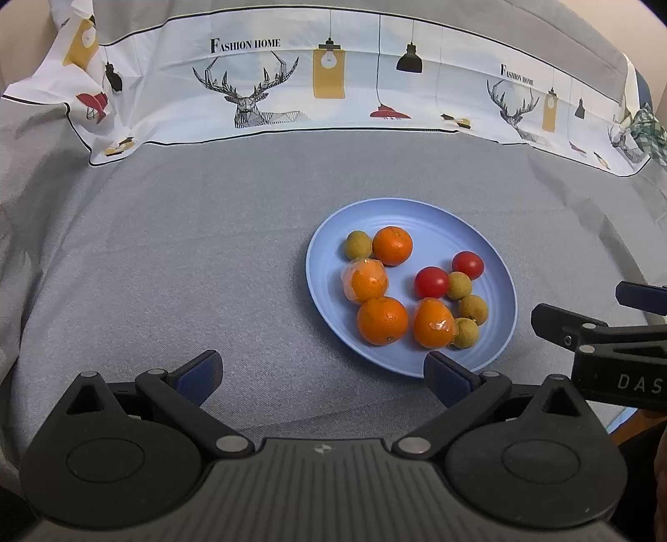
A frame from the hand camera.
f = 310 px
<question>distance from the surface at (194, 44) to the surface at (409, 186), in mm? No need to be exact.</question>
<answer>442 mm</answer>
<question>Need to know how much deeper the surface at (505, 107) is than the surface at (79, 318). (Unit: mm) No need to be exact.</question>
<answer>364 mm</answer>
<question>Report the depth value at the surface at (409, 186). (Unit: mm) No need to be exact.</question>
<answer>383 mm</answer>
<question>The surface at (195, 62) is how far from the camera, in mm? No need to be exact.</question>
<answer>416 mm</answer>
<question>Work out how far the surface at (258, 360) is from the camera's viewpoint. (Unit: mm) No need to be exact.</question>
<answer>230 mm</answer>
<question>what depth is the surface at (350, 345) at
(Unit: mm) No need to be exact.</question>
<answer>224 mm</answer>
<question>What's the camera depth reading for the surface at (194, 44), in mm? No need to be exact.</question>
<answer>389 mm</answer>
